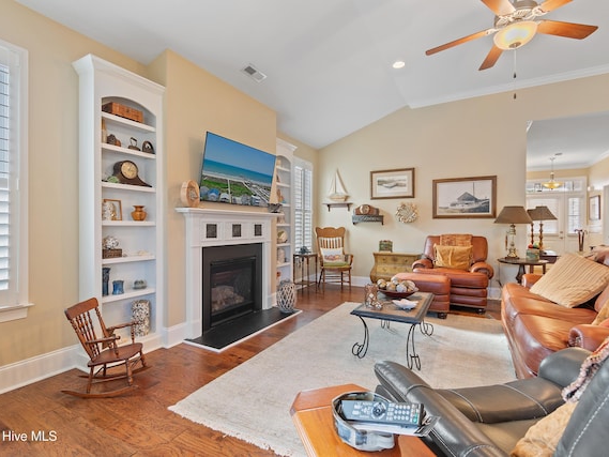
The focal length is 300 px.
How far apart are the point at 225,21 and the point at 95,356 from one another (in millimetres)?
3150

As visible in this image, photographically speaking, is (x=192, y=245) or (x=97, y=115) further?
(x=192, y=245)

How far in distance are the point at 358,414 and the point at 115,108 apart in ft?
10.5

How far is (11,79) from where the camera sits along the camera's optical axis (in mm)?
2293

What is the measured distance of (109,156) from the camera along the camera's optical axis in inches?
115

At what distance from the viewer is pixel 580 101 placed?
14.8ft

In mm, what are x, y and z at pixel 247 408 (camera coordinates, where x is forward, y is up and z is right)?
(2047, -1223, -388)

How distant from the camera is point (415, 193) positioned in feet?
18.9

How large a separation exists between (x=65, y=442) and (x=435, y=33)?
4999 millimetres

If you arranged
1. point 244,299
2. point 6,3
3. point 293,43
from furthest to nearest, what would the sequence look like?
1. point 244,299
2. point 293,43
3. point 6,3

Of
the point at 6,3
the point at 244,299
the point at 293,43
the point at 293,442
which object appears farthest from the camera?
the point at 244,299

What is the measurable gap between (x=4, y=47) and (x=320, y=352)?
11.8 ft

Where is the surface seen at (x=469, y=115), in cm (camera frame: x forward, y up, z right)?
(525, 196, 285)

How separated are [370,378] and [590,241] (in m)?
8.71

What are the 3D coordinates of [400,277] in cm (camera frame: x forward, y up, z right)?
(417, -68, 132)

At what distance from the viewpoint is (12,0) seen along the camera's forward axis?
7.59 ft

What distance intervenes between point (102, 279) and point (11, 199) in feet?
2.99

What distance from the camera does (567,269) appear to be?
9.77 feet

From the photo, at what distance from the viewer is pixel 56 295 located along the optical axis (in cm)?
257

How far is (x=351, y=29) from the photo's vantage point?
3.46m

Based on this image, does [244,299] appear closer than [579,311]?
No

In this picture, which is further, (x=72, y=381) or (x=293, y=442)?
(x=72, y=381)

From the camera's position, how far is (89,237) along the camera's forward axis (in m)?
2.63
